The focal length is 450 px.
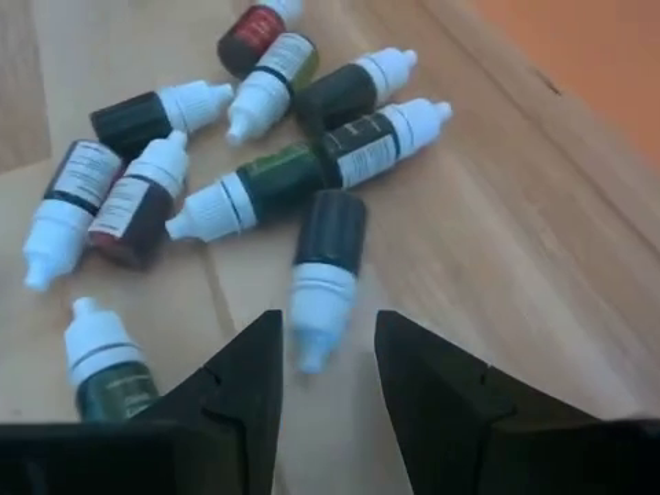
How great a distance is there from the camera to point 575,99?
16.9 cm

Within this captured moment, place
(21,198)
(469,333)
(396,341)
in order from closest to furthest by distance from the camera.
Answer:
1. (396,341)
2. (469,333)
3. (21,198)

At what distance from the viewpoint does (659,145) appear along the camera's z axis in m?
0.158

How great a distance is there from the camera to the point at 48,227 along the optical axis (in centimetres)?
12.1

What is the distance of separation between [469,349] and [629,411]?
0.039 metres

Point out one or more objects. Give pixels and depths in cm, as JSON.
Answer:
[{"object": "dark vial", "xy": [325, 268], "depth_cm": 11.5}]

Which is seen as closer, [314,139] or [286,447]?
[286,447]

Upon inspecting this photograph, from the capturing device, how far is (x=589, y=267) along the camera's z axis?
13.5 cm

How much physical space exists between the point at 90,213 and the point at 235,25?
0.295ft

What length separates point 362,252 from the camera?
137mm

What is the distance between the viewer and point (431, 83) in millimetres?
174

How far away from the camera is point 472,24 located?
0.192m

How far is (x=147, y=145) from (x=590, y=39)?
0.573ft

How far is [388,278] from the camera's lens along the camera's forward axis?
13.2 centimetres

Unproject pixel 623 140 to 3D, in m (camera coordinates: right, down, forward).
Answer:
(0.098, -0.036, 0.160)

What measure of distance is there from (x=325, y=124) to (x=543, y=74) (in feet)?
0.296

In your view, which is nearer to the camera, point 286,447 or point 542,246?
point 286,447

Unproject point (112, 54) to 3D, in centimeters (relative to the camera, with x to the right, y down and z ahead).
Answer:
(-9.4, -8.3, 18.3)
